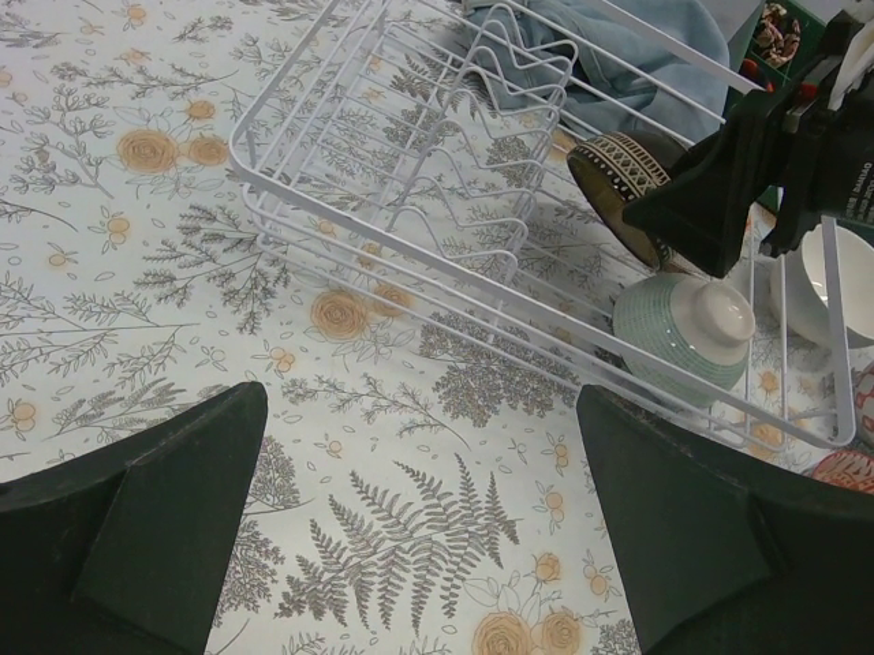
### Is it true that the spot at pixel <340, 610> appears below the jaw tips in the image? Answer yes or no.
yes

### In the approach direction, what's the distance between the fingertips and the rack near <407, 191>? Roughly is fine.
28 cm

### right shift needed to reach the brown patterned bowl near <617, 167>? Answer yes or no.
yes

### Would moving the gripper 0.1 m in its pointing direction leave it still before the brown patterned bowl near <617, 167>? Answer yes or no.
yes

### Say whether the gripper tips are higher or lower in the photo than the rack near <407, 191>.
lower

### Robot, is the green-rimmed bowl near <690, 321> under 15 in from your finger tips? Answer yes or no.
yes

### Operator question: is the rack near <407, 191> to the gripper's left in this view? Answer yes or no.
yes

